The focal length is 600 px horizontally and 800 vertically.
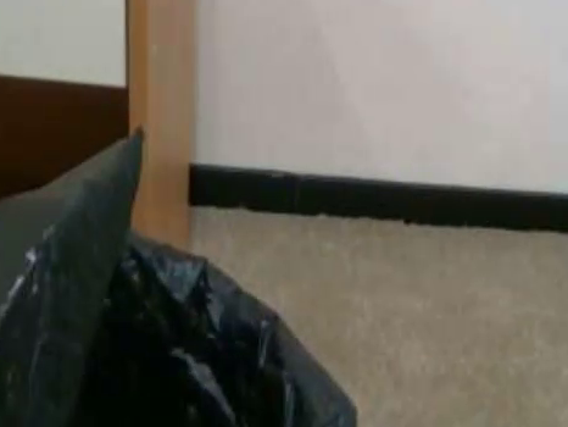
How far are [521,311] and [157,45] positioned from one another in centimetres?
55.4

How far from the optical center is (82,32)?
377 mm

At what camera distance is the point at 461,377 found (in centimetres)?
67.0

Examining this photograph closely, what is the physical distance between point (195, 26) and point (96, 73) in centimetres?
41.2

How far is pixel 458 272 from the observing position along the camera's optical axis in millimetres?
813

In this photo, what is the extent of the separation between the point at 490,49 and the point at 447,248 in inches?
8.64

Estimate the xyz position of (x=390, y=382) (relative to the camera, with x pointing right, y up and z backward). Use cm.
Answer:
(11.7, -13.7, -65.4)

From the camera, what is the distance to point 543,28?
805mm

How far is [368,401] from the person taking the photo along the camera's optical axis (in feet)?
2.068

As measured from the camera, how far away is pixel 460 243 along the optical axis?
2.847 ft

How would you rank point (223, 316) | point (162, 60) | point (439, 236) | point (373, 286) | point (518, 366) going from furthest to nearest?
point (439, 236) → point (373, 286) → point (518, 366) → point (162, 60) → point (223, 316)

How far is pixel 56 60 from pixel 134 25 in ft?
0.172

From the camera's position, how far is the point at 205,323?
275mm

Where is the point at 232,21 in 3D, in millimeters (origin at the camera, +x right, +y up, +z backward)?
(-67, 190, -782)

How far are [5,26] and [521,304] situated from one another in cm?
65.7

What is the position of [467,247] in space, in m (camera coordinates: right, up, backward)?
(0.268, -0.036, -0.859)

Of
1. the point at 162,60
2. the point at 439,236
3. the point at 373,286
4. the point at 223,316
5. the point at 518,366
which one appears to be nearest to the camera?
the point at 223,316

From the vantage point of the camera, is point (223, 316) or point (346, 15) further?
point (346, 15)

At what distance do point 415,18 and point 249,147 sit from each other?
26.4cm

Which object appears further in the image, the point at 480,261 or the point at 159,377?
the point at 480,261

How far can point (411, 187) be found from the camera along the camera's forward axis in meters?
0.871

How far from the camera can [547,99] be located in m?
0.841

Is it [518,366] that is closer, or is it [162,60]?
[162,60]
